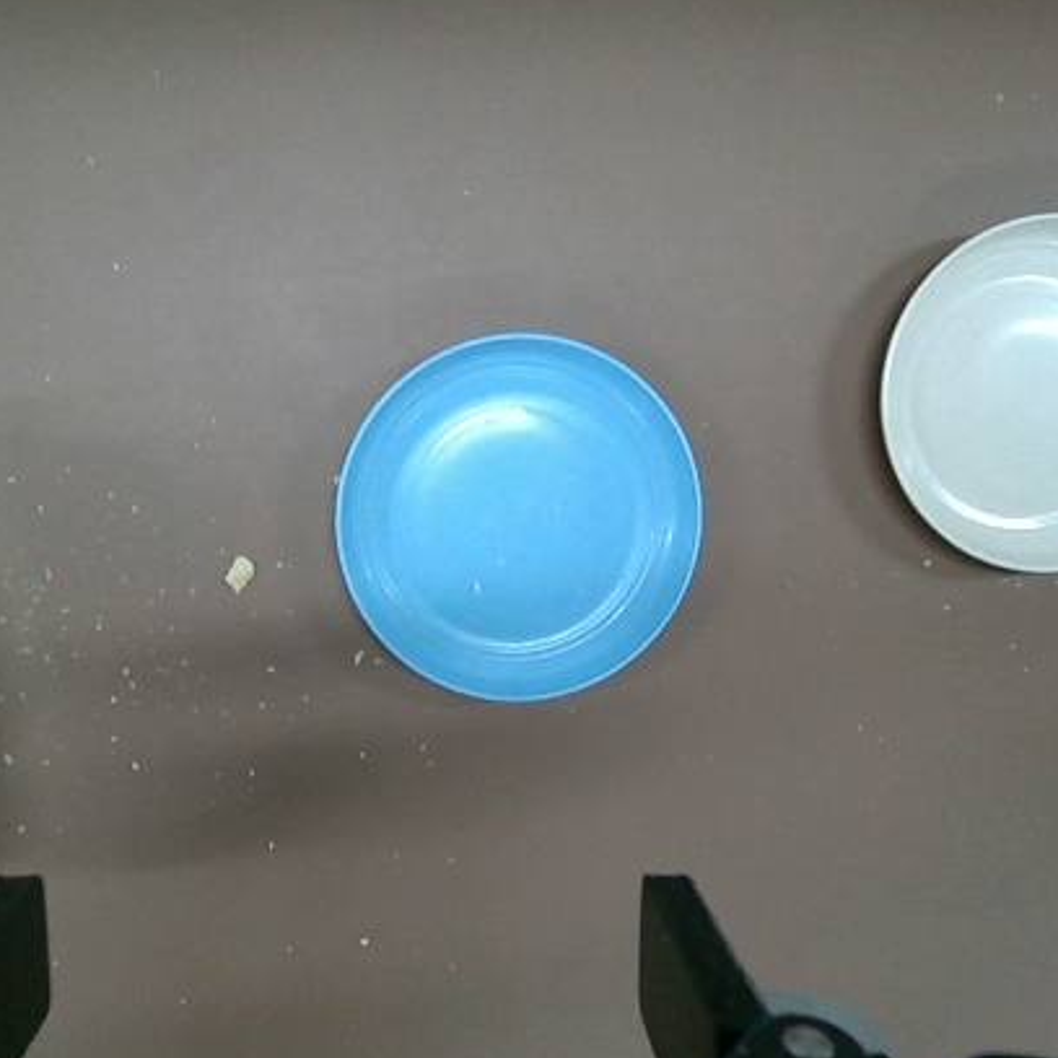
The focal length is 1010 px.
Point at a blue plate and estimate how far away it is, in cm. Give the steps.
Location: (519, 486)
Endpoints: (335, 517), (701, 517)
Span in pixels = 701 − 335 = 366 px
True span ≈ 19.8 cm
Distance from the camera = focal length × true span / span in pixels = 1010 × 19.8 / 366 = 54.6 cm
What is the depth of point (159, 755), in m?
0.561
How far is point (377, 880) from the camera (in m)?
0.575
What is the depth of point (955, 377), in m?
0.560
